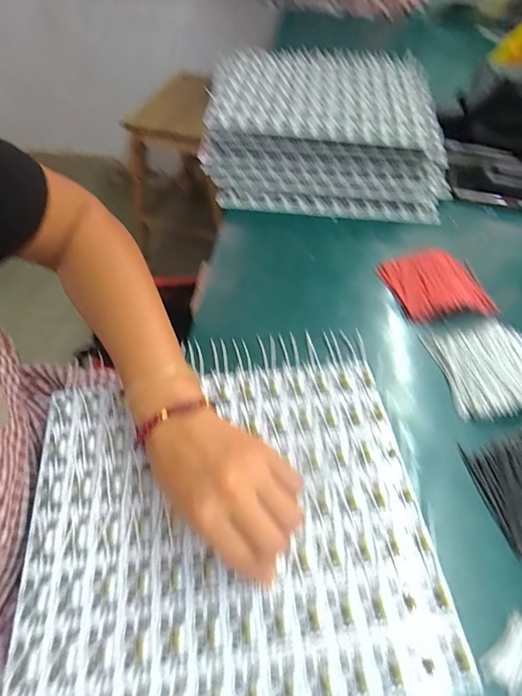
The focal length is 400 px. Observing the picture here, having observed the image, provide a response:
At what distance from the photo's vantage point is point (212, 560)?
289 mm

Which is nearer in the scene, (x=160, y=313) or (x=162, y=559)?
(x=162, y=559)

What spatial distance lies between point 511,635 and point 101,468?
31.4 centimetres

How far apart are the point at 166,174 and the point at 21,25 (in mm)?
683

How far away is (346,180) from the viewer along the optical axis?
21.03 inches

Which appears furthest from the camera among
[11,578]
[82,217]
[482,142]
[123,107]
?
[123,107]

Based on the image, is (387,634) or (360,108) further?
(360,108)

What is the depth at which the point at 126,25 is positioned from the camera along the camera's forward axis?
132.7 centimetres

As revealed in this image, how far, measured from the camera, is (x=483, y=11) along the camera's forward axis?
98.5cm

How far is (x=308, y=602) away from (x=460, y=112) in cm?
72.6

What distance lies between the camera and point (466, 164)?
1.994 feet

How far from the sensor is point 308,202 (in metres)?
0.54

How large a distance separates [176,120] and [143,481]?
1.42 meters

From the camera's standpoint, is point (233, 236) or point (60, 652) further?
point (233, 236)

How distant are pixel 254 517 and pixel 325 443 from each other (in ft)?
0.39

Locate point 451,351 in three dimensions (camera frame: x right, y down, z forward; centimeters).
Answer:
(18.7, 0.3, 39.5)

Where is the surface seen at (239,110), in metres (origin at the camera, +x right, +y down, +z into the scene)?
(-0.028, -0.308, 0.524)

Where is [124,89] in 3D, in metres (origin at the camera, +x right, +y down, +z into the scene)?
(-0.493, -0.930, 1.458)

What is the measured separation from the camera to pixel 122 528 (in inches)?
11.72

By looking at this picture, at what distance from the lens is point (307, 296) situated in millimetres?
480

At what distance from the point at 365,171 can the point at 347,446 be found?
1.235 ft

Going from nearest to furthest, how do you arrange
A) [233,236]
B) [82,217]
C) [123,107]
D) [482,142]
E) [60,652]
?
1. [60,652]
2. [82,217]
3. [233,236]
4. [482,142]
5. [123,107]

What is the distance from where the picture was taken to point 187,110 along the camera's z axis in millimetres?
1346
